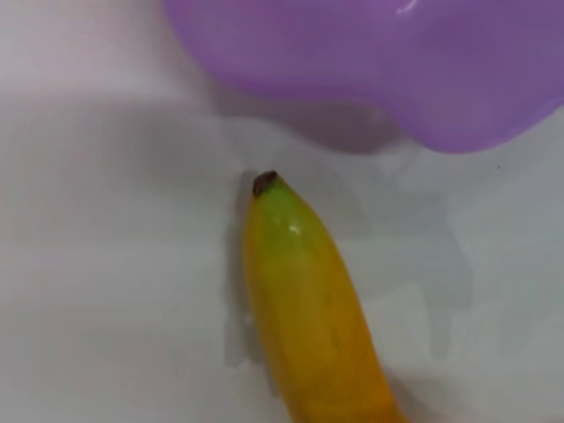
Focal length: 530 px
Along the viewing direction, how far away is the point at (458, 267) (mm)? 238 mm.
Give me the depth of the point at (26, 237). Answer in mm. 193 mm.
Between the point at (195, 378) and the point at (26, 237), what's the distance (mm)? 83 mm.
